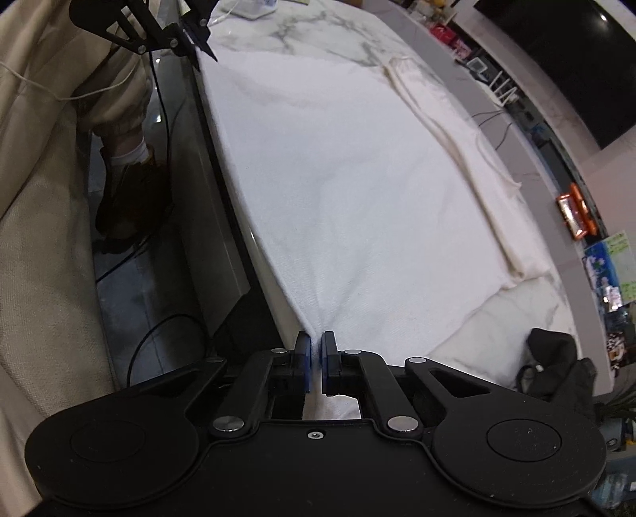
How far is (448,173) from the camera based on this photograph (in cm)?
35.2

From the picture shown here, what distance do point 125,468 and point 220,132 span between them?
220 millimetres

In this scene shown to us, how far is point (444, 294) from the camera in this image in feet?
0.838

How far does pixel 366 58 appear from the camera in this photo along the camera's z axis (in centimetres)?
41.2

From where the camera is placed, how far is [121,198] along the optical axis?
40.1cm

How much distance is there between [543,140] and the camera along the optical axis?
48.35 inches

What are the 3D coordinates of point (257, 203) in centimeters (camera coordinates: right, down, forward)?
(-4.1, -4.4, 20.0)

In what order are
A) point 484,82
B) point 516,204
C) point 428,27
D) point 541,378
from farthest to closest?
point 428,27 > point 484,82 > point 516,204 > point 541,378

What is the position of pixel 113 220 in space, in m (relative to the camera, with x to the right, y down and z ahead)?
(-0.354, -0.082, 0.427)

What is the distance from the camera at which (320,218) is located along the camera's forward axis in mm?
222

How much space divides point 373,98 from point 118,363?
1.969 ft

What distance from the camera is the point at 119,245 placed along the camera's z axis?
1.655 feet

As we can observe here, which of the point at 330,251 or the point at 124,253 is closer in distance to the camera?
the point at 330,251

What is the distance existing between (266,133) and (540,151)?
1.794 metres

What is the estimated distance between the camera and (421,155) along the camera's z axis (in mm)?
338

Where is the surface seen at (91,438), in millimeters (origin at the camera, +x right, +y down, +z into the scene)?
(-47, 36, 41)

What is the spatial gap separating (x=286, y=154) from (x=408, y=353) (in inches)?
7.31

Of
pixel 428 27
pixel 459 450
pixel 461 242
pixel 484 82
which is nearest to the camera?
pixel 459 450

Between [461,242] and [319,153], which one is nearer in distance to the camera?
[319,153]

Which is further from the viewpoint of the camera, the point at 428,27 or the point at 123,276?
the point at 428,27

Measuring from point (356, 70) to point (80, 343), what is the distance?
0.489m

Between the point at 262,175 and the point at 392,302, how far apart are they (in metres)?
0.138

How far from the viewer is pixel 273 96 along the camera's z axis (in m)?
0.258
